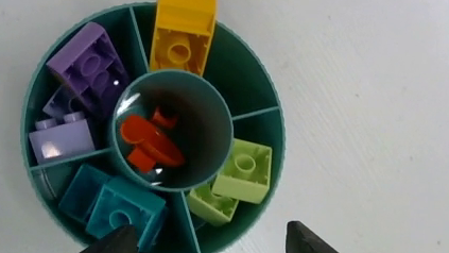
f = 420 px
How far left or right should I steer the arm to line up with the purple brick at (88, 66) (centimeters)? Number only. Use signs: + is right.
-6.7
How far left or right should I steer the arm to line up with the yellow lego (centimeters)? Number only. Use signs: + is right.
-1.5
Advance the TCP 16 cm along its approach direction: would it remain short of the purple brick at (88, 66)?
No.
